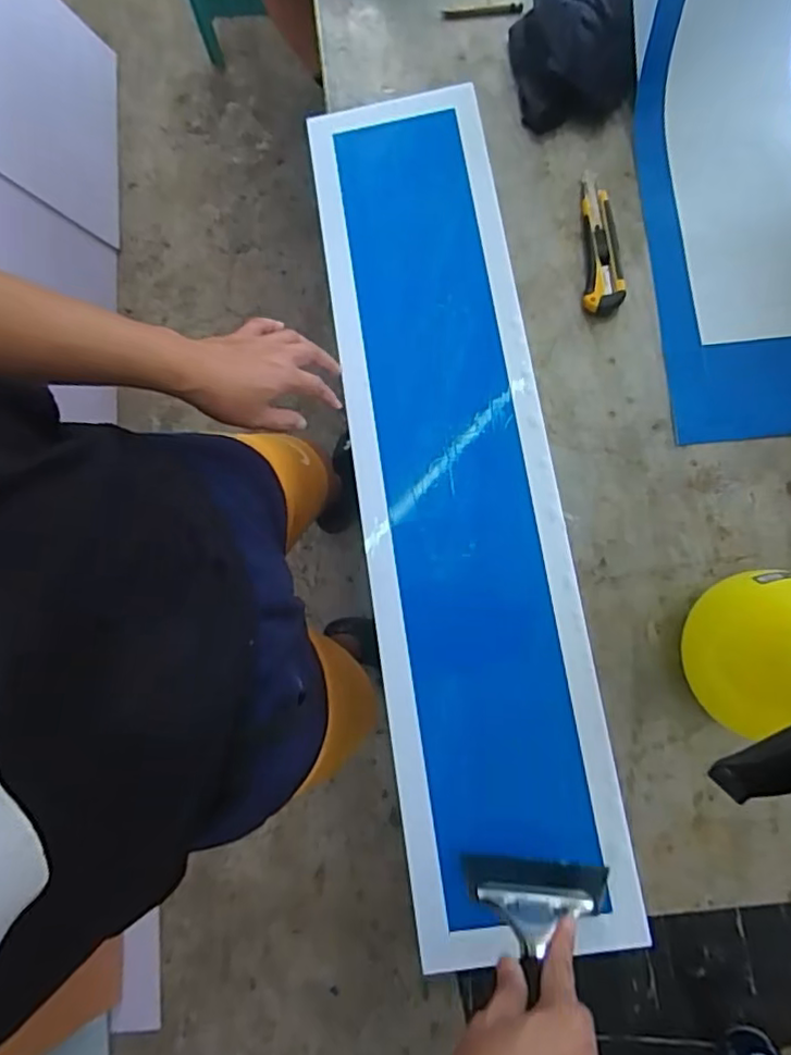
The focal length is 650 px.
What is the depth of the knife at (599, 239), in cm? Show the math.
Edge pixels: (593, 178), (596, 318)
True size across the view ≈ 15.1 cm
Apparent size = √((596 - 593)² + (318 - 178)²) = 140 px
Depth = focal length · true size / apparent size = 650 · 15.1 / 140 = 70.1 cm
